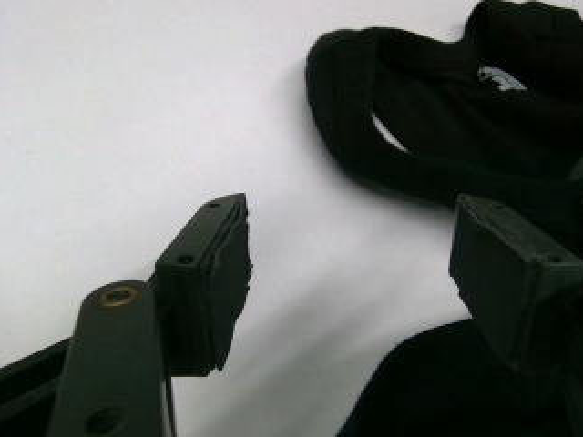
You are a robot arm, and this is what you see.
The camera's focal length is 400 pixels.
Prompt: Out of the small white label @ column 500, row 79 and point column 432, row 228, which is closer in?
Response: point column 432, row 228

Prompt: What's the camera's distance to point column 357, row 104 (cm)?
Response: 17.0

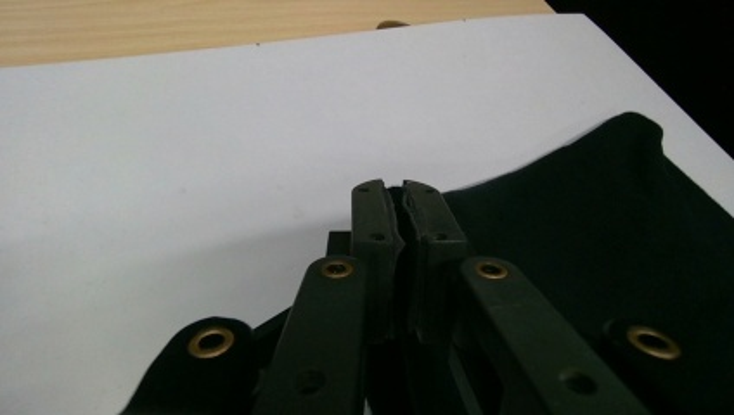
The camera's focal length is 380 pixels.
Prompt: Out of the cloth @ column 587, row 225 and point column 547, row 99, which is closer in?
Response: cloth @ column 587, row 225

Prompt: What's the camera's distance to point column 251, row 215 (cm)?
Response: 21.1

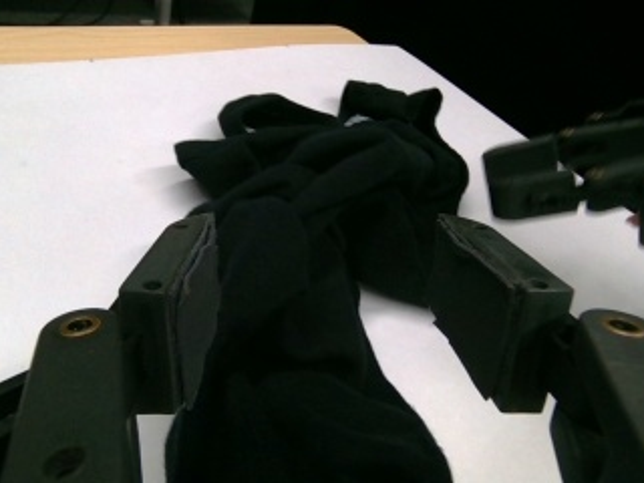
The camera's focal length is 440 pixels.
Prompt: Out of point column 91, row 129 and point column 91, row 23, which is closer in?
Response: point column 91, row 129

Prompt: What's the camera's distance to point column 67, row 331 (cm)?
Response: 6.6

